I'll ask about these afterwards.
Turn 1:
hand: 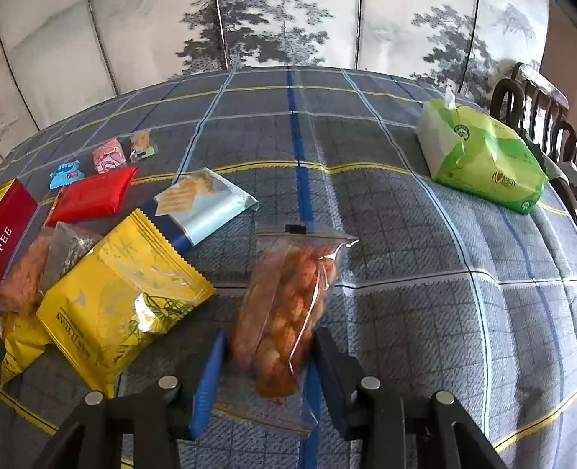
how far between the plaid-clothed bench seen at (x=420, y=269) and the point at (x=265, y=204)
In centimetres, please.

11.2

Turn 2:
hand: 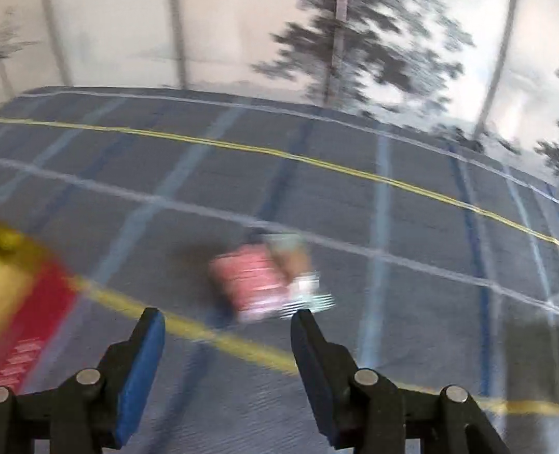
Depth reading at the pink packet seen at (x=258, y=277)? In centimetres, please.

20.8

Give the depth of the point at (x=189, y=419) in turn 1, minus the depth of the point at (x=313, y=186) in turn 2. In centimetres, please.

-26.1

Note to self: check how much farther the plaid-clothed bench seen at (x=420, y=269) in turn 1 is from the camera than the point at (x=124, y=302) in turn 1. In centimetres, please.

3.0

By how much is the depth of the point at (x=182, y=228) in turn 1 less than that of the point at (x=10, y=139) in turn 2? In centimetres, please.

21.5

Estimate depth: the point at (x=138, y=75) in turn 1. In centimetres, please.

75.7

